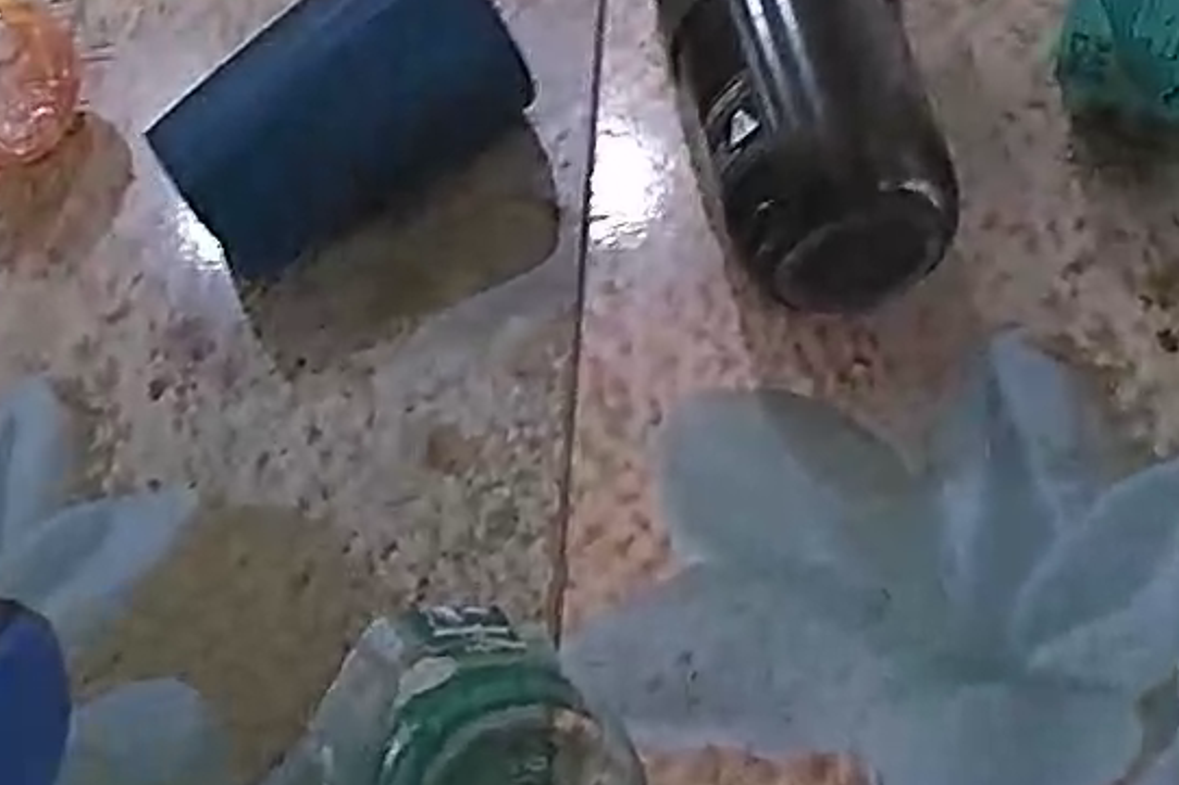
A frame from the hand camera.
Q1. To set a cup down right next to the dark blue cup, which side of the image should it go on, left or right?
A1. left

Q2. Would turning the camera right reduce the error in centring the dark blue cup?
A2. no

Q3. After a horizontal flip of this frame, like a selfie preview, where would the black cylinder at pixel <818, 140> appear: left or right?
A3. left

